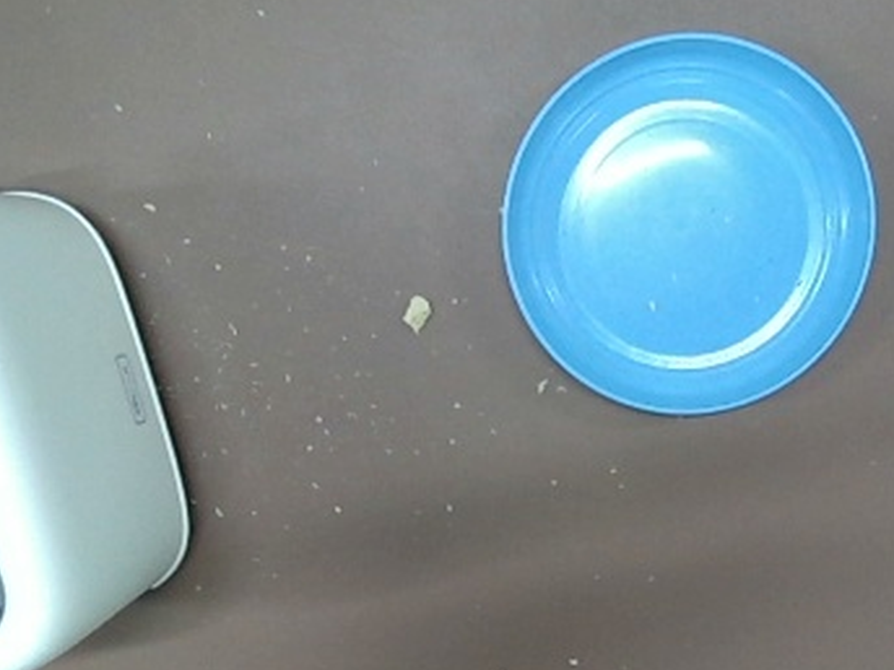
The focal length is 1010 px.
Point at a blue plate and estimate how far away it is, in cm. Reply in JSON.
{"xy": [692, 188], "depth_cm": 54.6}
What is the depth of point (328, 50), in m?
0.541
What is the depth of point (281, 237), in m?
0.559
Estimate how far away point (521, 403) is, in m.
0.578
